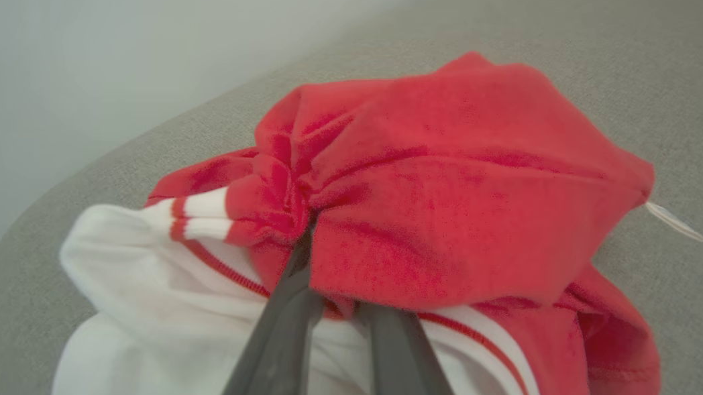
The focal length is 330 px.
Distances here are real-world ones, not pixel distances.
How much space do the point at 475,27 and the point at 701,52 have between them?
0.642ft

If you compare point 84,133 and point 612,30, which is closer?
point 612,30

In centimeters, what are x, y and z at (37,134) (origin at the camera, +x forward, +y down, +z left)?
(35.5, -7.1, 34.9)

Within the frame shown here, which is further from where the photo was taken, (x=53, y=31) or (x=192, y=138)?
(x=53, y=31)

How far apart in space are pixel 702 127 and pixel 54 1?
0.574 m

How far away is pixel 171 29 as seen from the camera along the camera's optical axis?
1.317 feet

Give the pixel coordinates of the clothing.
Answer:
[445,188]

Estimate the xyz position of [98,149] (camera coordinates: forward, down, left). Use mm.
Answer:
(411, -62, 320)

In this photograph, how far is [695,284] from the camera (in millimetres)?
159

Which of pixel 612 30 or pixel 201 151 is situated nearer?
pixel 201 151

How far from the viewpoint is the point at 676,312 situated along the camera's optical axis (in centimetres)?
14.9

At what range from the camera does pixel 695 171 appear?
0.695ft

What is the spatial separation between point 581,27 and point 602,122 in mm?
133

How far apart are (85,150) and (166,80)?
132 millimetres

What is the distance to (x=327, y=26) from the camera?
544mm

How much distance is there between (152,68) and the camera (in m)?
0.409

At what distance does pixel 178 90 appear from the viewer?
447 millimetres

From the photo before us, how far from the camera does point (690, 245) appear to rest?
0.174 metres
